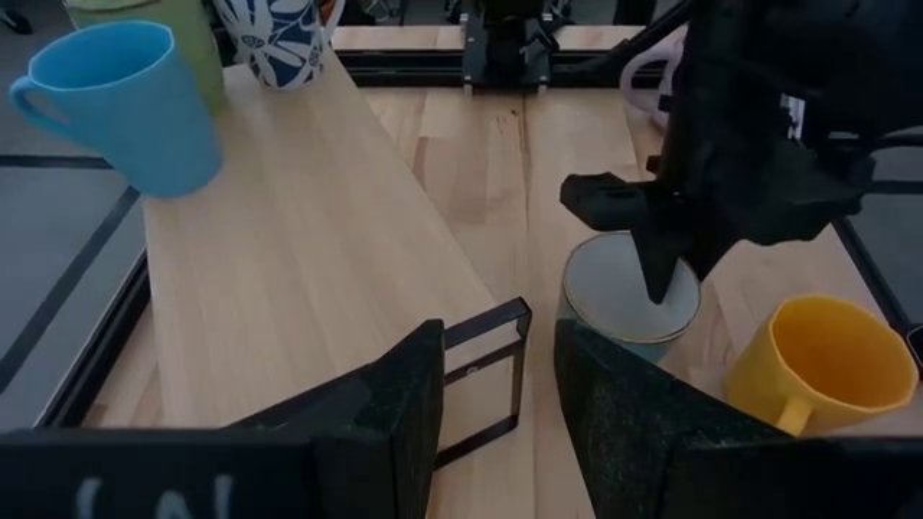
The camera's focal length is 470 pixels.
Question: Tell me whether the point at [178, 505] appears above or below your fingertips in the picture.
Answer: The point at [178, 505] appears below the fingertips in the picture.

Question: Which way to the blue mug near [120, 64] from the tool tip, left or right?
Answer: I'm going with left.

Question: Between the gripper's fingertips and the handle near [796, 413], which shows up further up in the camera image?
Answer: In the camera image, the gripper's fingertips appear further up.

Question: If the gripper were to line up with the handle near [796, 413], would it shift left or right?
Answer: I'm going with right.

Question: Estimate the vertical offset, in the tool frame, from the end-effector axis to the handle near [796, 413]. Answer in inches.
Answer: Move the gripper 5.5 in down.

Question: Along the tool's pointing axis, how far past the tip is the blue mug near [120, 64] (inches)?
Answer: 10.4 in.

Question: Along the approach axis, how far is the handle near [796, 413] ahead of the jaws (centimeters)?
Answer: 15.4 cm.

